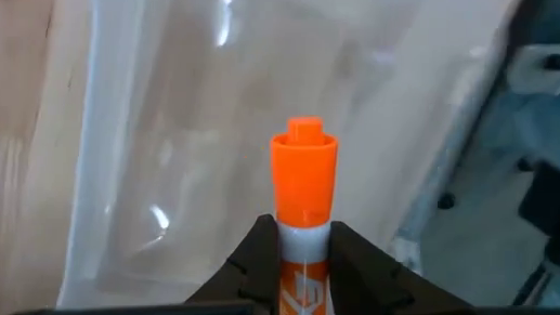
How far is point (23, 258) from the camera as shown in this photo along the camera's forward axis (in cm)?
18.5

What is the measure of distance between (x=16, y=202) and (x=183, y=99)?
10.0 cm

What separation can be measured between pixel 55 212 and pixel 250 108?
0.385 ft

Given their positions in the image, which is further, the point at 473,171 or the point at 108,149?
the point at 473,171

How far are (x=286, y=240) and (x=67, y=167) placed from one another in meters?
0.141

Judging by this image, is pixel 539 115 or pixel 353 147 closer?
pixel 353 147

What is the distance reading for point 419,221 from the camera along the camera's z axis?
0.828 ft

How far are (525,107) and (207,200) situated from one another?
22.3 centimetres

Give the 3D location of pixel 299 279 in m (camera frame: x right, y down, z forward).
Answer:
(0.005, 0.032, 0.089)

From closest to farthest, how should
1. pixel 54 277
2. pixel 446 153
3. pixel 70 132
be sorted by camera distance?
1. pixel 70 132
2. pixel 54 277
3. pixel 446 153

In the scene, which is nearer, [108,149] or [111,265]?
[108,149]

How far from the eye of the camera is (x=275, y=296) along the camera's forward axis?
0.210ft

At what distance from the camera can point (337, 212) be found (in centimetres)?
23.0

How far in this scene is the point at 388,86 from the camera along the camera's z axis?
209mm

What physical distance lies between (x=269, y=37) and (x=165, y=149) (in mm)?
80

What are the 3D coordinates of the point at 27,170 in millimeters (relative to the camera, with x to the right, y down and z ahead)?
(-126, 6, 172)

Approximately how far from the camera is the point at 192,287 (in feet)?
0.710

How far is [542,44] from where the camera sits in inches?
8.99

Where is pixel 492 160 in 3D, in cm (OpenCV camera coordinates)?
(15.2, 0.2, 25.2)

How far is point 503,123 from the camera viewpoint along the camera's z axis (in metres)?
0.242

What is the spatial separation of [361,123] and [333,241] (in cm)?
13.5

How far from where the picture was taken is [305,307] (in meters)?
0.091

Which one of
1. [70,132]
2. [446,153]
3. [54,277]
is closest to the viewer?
[70,132]
